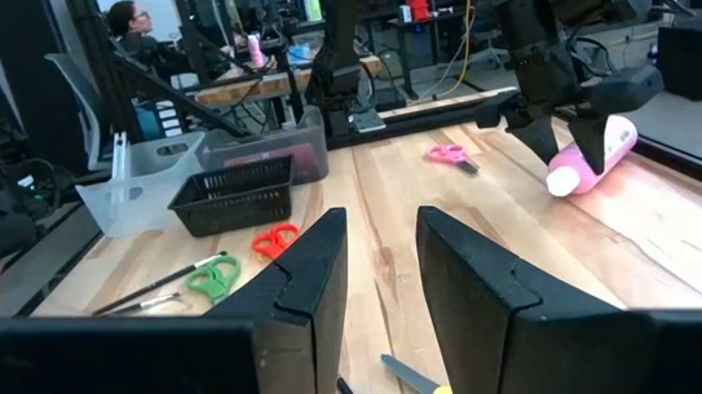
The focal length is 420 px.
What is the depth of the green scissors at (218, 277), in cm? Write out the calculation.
True size: about 4.7 cm
Endpoints: (198, 291), (238, 265)
Size in pixels = sqrt((238 - 198)^2 + (291 - 265)^2) = 48 px
Depth = focal length * true size / size in pixels = 420 * 4.7 / 48 = 41.1 cm
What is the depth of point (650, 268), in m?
0.337
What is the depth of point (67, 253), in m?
0.561
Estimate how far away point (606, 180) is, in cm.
47.9
